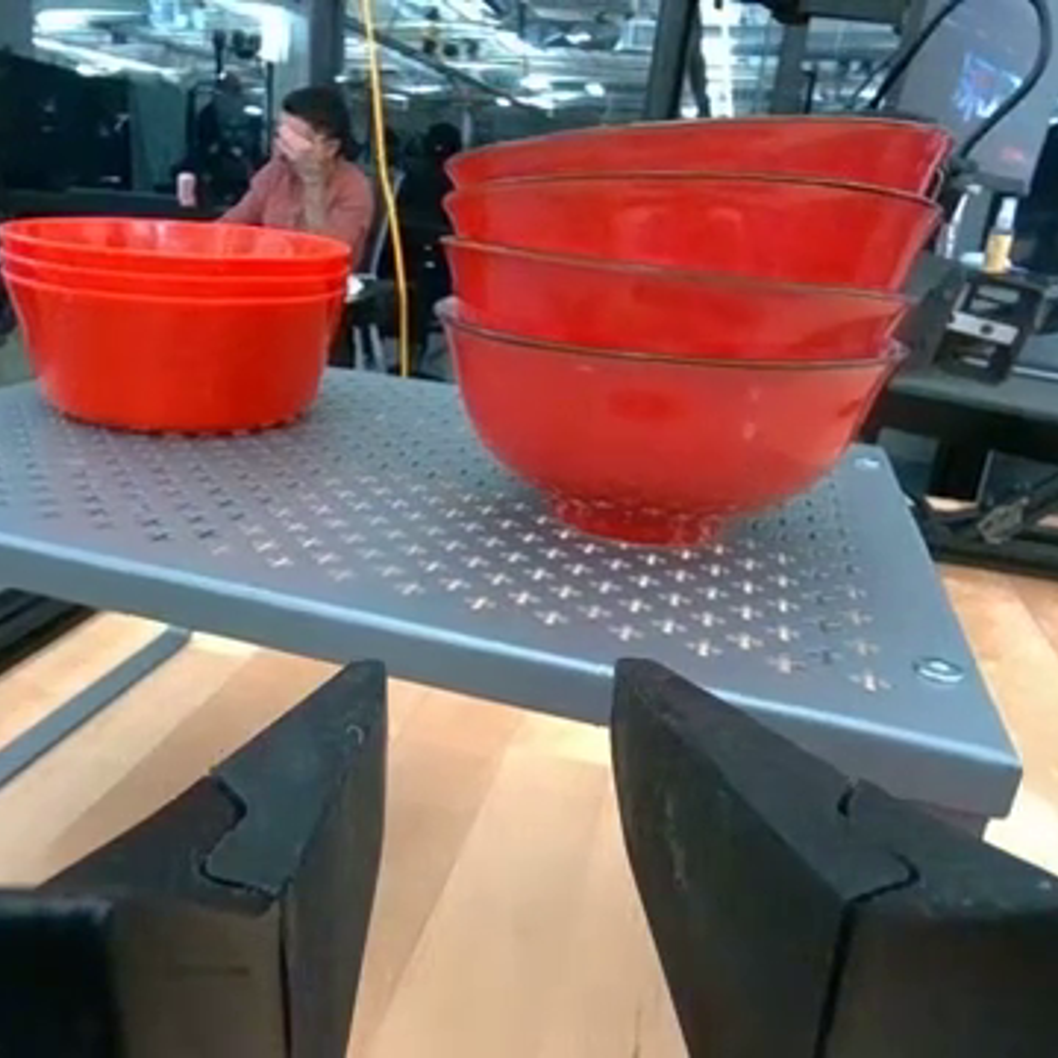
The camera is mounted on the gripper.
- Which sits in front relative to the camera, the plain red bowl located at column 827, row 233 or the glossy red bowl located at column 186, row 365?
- Looks like the plain red bowl.
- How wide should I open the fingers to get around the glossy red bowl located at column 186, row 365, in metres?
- Somewhere near 0.045 metres.
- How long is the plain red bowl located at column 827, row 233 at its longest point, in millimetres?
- Maybe 108 millimetres.
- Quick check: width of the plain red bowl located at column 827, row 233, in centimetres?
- Just about 1.8 centimetres.
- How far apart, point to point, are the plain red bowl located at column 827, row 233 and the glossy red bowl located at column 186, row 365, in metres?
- Looks like 0.200 metres.
